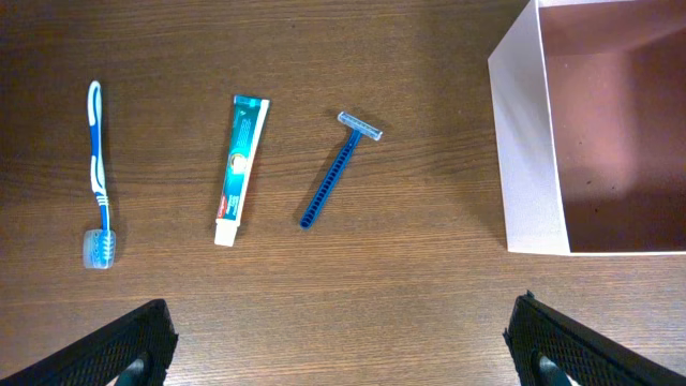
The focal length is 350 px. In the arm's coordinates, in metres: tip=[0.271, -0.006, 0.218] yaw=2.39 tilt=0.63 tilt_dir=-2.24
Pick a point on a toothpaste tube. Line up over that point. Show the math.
Toothpaste tube: at (238, 169)
Spot straight below the gripper: (355, 272)
Offset right in the image ≈ -0.107 m
Offset up in the image ≈ 0.091 m
Image right, in the arm's axes = (cos(yaw), sin(yaw)) = (cos(2.39), sin(2.39)) = (-0.731, 0.683)
Image up, in the arm's axes = (-sin(yaw), cos(yaw)) = (-0.683, -0.731)
Move = offset right · image right + offset up · image up = -0.107 · (-0.731, 0.683) + 0.091 · (-0.683, -0.731) = (0.016, -0.140) m
Goal = tip + move = (0.271, -0.006) + (0.016, -0.140) = (0.287, -0.146) m
Length of the move = √(0.016² + (-0.140)²) = 0.141 m
Lined up before moving (within 0.02 m)? 0.141 ≥ 0.02, so no
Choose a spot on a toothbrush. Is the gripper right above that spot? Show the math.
Toothbrush: at (97, 176)
Spot straight below the gripper: (355, 272)
Offset right in the image ≈ -0.249 m
Offset up in the image ≈ 0.088 m
Image right, in the arm's axes = (cos(yaw), sin(yaw)) = (cos(2.39), sin(2.39)) = (-0.731, 0.683)
Image up, in the arm's axes = (-sin(yaw), cos(yaw)) = (-0.683, -0.731)
Move = offset right · image right + offset up · image up = -0.249 · (-0.731, 0.683) + 0.088 · (-0.683, -0.731) = (0.122, -0.234) m
Goal = tip + move = (0.271, -0.006) + (0.122, -0.234) = (0.393, -0.240) m
Length of the move = √(0.122² + (-0.234)²) = 0.264 m
Lined up (within 0.02 m)? 0.264 ≥ 0.02, so no
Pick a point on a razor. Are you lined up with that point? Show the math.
Razor: at (338, 168)
Spot straight below the gripper: (355, 272)
Offset right in the image ≈ -0.017 m
Offset up in the image ≈ 0.095 m
Image right, in the arm's axes = (cos(yaw), sin(yaw)) = (cos(2.39), sin(2.39)) = (-0.731, 0.683)
Image up, in the arm's axes = (-sin(yaw), cos(yaw)) = (-0.683, -0.731)
Move = offset right · image right + offset up · image up = -0.017 · (-0.731, 0.683) + 0.095 · (-0.683, -0.731) = (-0.052, -0.081) m
Goal = tip + move = (0.271, -0.006) + (-0.052, -0.081) = (0.219, -0.087) m
Length of the move = √((-0.052)² + (-0.081)²) = 0.096 m
Lined up (within 0.02 m)? 0.096 ≥ 0.02, so no
